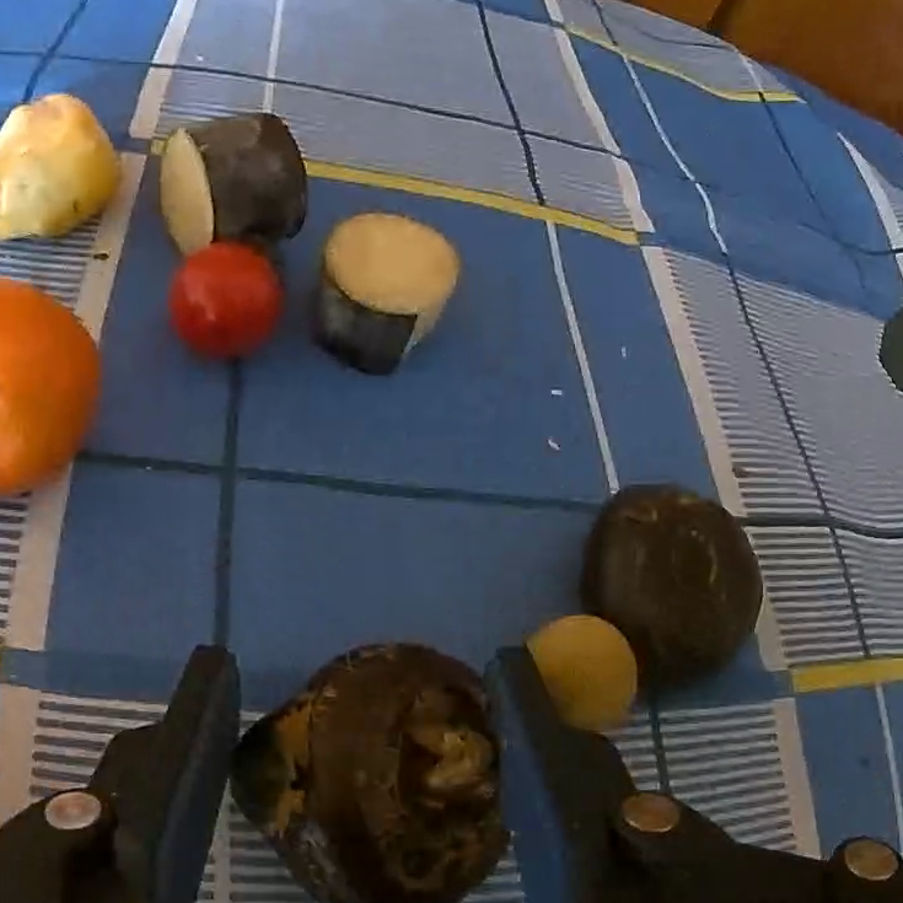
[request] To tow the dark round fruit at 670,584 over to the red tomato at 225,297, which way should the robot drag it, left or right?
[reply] left
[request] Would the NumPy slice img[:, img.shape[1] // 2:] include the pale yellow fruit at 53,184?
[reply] no
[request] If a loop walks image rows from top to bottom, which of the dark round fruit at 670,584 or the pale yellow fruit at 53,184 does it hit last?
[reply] the dark round fruit
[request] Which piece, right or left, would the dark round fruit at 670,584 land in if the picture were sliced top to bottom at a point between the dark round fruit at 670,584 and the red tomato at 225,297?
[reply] right
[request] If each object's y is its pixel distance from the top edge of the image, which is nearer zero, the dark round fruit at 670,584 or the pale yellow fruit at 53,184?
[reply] the pale yellow fruit
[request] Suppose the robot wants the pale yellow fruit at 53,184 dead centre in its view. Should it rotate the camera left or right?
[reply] left
